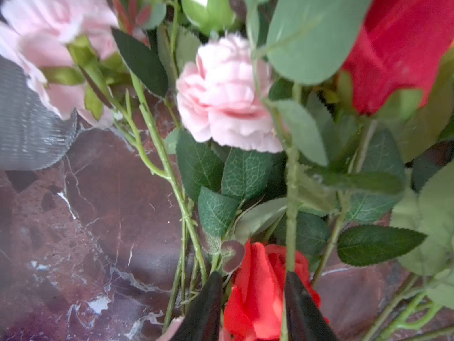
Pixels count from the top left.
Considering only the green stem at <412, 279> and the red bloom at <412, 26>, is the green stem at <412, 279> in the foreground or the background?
the background
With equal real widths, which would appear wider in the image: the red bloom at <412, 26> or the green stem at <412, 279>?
the red bloom
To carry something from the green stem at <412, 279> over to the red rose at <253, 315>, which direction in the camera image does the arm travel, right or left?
left
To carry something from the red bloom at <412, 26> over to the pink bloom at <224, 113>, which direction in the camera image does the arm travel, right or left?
left
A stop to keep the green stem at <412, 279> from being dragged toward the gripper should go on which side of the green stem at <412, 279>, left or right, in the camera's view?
left
